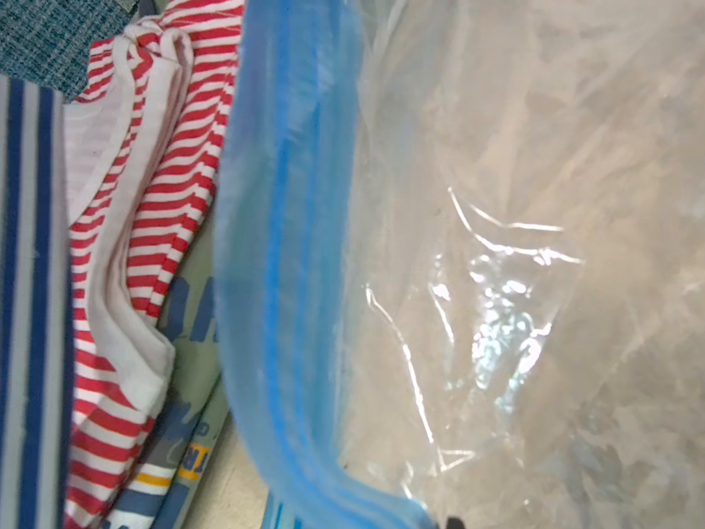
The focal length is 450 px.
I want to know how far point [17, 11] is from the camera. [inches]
21 inches
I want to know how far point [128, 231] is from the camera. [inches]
9 inches
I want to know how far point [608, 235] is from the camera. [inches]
5 inches
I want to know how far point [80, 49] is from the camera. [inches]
23 inches
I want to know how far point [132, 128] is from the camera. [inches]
10 inches
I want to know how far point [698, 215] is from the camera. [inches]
5 inches
